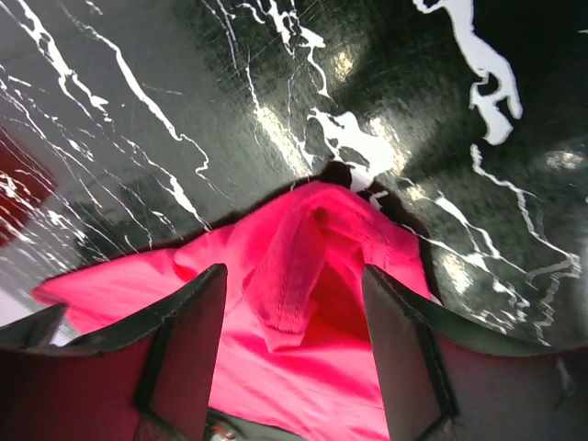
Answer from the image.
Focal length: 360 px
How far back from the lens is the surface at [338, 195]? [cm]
15.9
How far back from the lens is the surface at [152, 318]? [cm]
8.9
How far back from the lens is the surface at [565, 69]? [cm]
10.3
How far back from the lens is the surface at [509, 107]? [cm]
11.6
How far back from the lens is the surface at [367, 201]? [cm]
16.7
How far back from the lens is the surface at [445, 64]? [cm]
11.5
